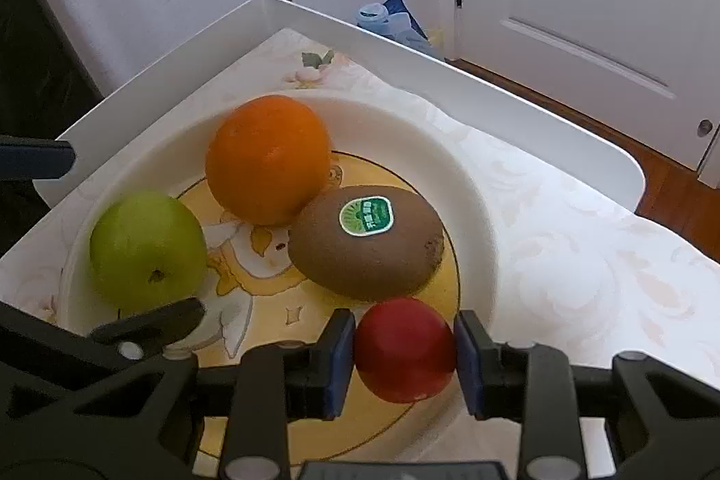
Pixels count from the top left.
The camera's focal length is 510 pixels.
Width across the kiwi at [366, 241], please. [mm] A rough figure will do.
Around 65 millimeters across.

How much distance separates the camera from the white bowl? [mm] A rough figure will do.
It's 244 millimeters away.

What distance is the kiwi at [366, 241] from the camera at? [mm] A rough figure will do.
The camera is 196 millimeters from the kiwi at [366, 241].

